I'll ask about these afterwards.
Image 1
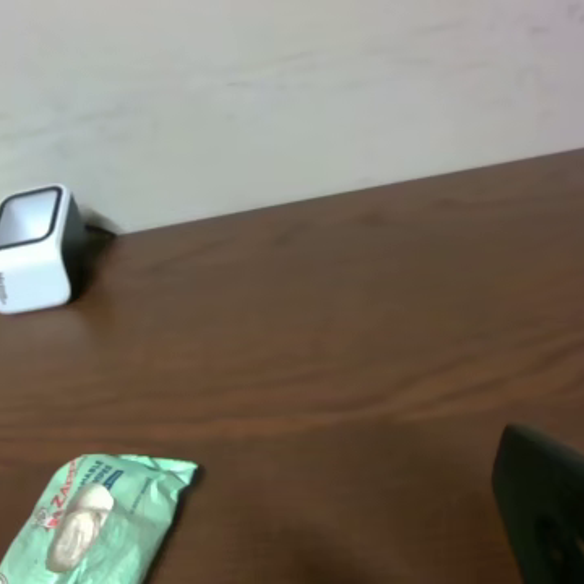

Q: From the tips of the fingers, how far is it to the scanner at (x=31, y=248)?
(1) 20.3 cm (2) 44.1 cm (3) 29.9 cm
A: (2)
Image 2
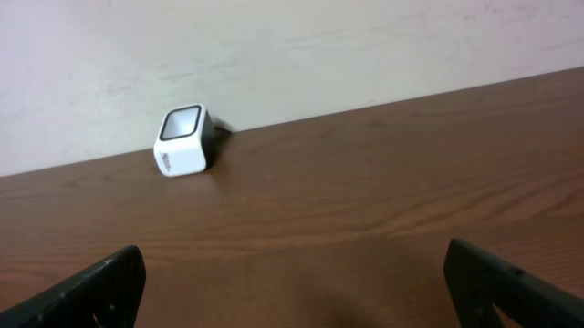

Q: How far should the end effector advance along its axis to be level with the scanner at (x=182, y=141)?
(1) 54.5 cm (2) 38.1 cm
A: (2)
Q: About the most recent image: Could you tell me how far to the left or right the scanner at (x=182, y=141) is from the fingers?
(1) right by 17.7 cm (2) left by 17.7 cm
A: (2)
